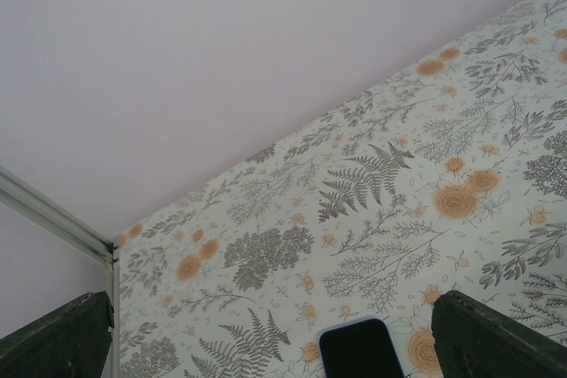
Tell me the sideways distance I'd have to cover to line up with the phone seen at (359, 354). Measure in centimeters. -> Right by 9.0 centimeters.
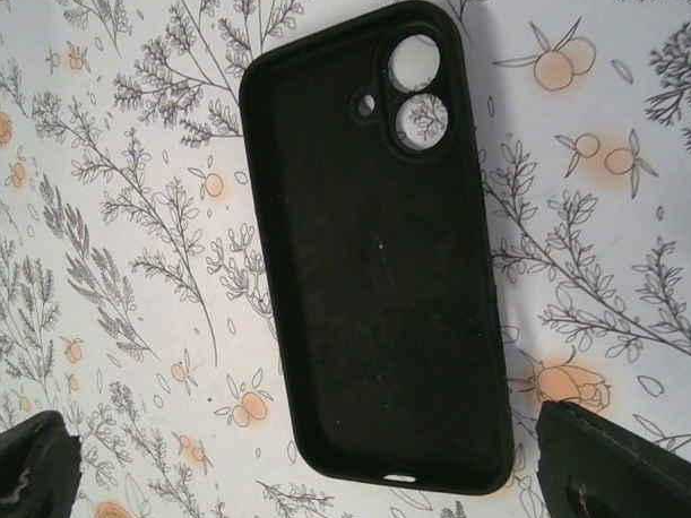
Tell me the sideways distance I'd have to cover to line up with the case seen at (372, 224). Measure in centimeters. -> Right by 2.0 centimeters.
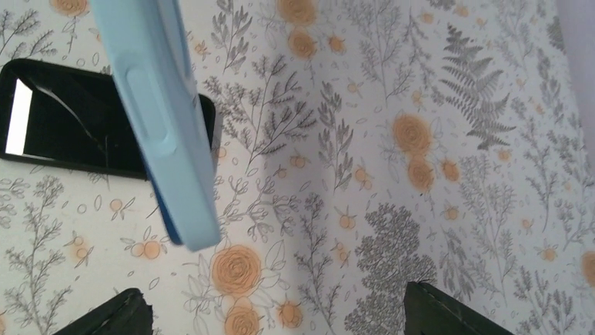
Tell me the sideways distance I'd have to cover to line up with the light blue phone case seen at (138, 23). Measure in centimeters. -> Left by 3.4 centimeters.
